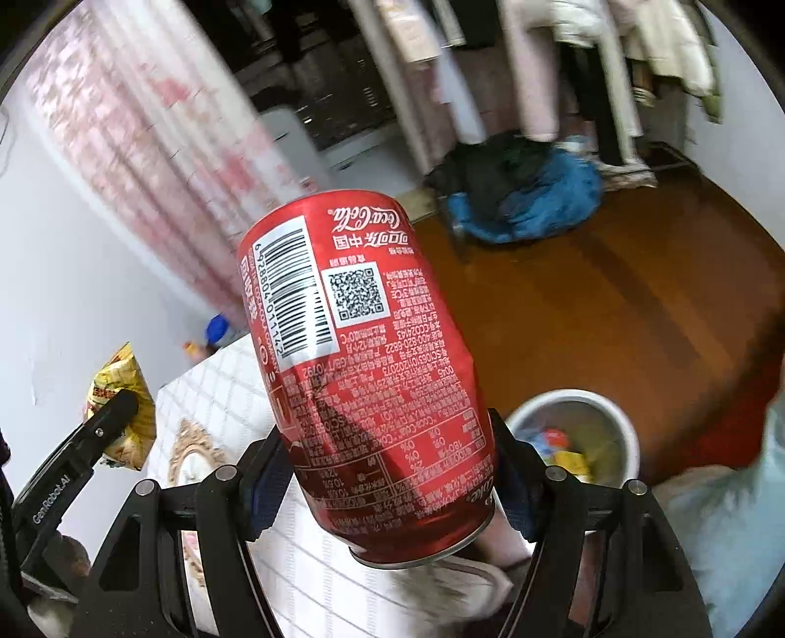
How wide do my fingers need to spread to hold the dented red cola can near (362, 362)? 6.2 centimeters.
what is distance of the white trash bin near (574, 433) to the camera 50.4 centimeters.
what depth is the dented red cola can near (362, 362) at 7.7 centimeters.
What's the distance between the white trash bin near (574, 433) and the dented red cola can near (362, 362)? 60.2 centimeters.
